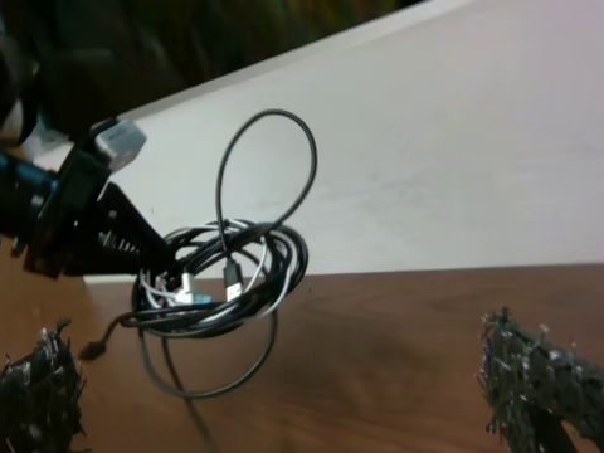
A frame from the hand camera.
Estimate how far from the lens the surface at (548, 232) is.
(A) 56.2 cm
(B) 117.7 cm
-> A
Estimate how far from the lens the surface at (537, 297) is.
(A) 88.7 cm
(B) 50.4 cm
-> B
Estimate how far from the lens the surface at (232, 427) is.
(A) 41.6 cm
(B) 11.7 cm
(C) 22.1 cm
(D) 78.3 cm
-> A
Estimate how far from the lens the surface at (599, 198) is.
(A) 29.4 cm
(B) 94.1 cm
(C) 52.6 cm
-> C
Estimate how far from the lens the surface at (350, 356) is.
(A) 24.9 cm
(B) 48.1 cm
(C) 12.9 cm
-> B
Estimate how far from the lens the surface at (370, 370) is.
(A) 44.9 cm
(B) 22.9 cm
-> A
